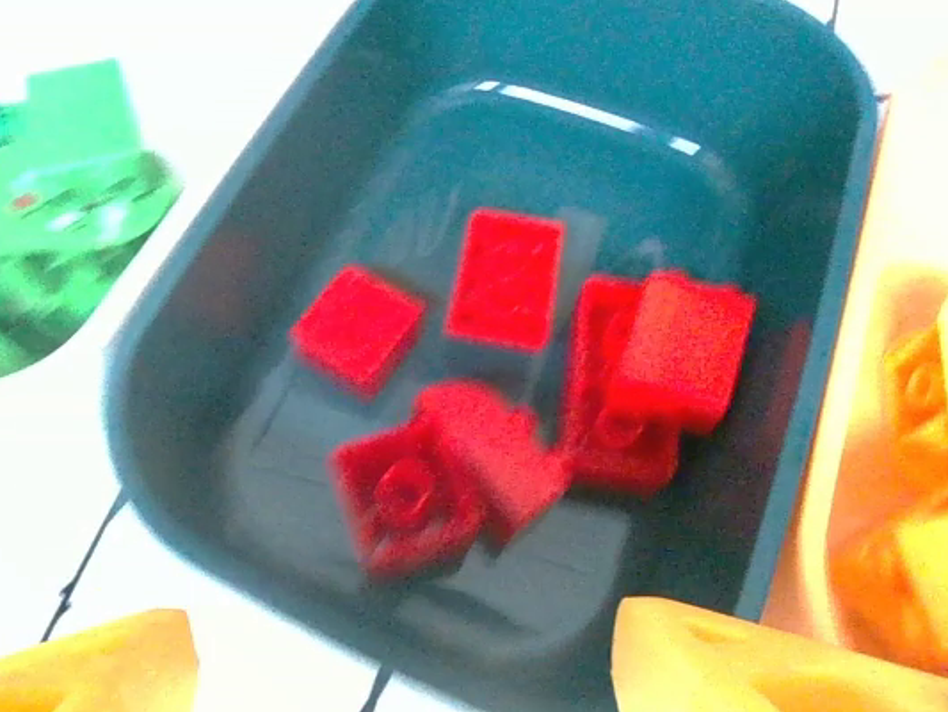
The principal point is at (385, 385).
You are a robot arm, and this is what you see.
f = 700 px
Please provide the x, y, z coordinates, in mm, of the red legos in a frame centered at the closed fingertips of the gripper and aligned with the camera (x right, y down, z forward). (36, -69, 138)
